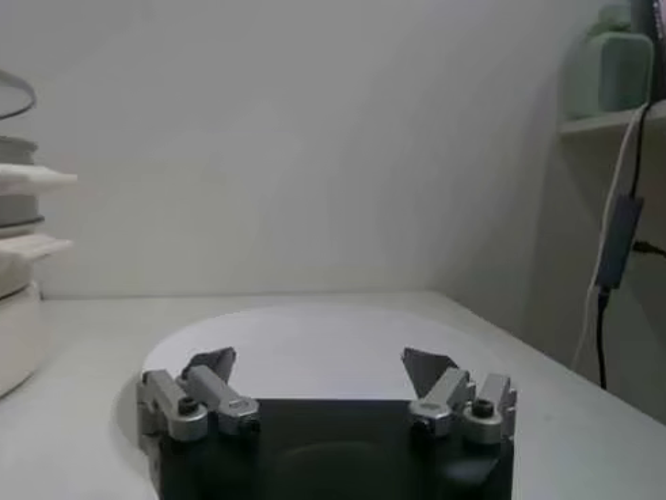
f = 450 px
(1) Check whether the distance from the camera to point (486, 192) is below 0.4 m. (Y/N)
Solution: N.
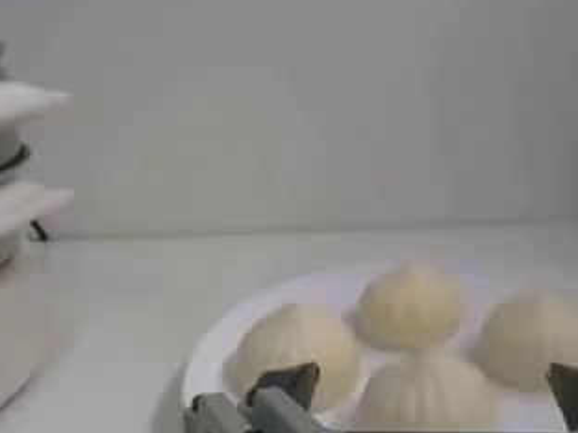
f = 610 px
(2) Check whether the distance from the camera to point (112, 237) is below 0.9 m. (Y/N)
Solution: Y.
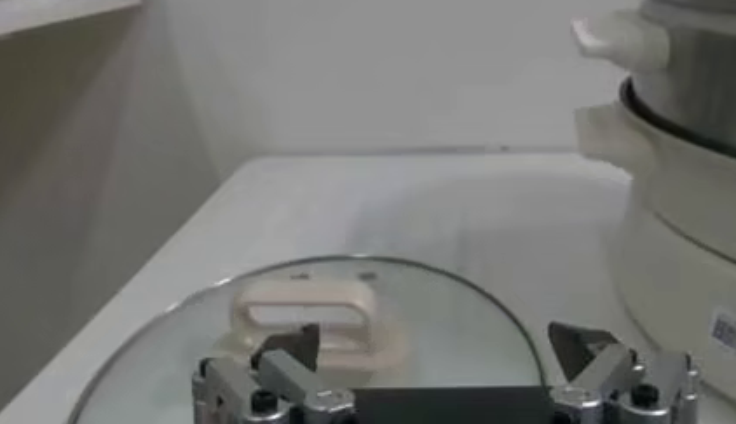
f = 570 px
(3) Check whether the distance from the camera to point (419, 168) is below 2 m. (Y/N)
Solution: Y.
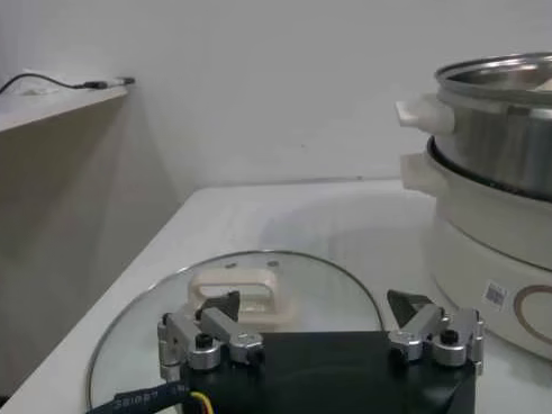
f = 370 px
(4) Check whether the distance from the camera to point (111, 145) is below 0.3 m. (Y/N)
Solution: N.
